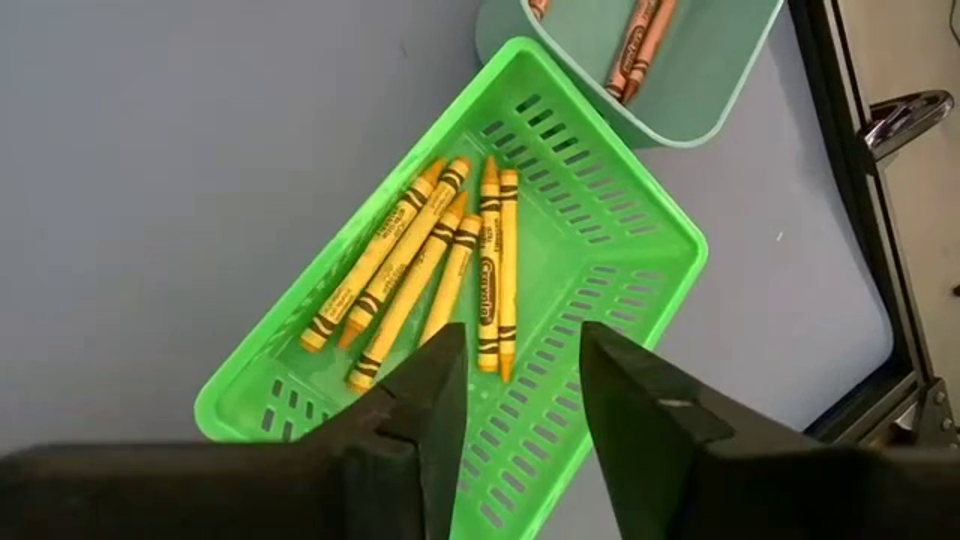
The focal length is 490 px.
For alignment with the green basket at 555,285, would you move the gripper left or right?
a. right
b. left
a. right

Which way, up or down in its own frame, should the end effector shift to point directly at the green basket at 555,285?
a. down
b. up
a. down

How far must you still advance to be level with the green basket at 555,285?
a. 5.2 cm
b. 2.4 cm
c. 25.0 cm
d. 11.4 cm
d. 11.4 cm

